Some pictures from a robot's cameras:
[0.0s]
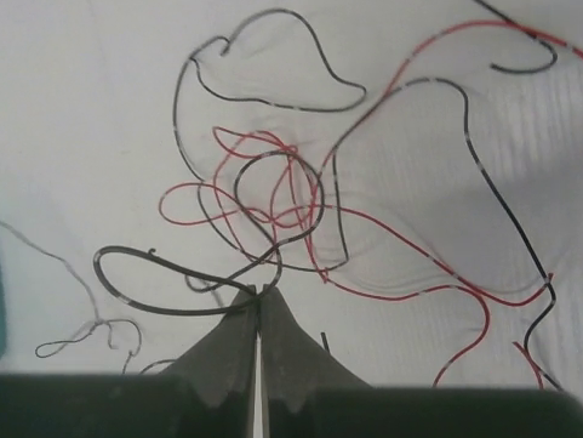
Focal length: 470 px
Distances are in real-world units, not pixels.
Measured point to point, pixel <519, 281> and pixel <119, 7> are 323 millimetres apart.
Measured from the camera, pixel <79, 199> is 418 millimetres away.
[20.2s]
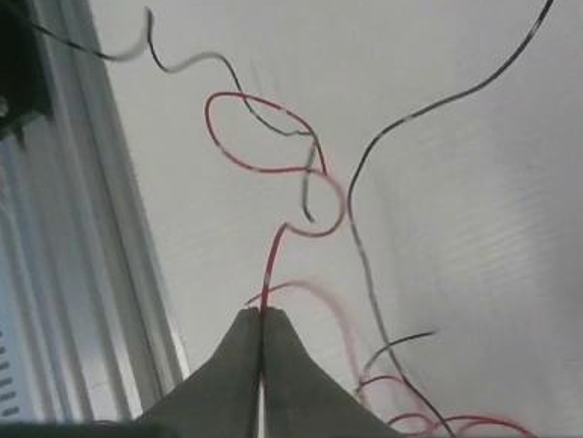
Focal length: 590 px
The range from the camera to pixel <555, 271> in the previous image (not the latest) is 219 millimetres.
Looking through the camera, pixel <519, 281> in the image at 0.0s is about 228 millimetres away.
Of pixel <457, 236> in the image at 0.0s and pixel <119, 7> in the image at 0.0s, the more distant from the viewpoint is pixel <119, 7> in the image at 0.0s.
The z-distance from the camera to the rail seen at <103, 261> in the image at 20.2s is 362 millimetres.
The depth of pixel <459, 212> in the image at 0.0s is 239 millimetres.
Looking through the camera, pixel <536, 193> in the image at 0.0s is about 219 millimetres away.
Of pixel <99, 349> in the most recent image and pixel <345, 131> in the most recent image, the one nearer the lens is pixel <345, 131> in the most recent image.
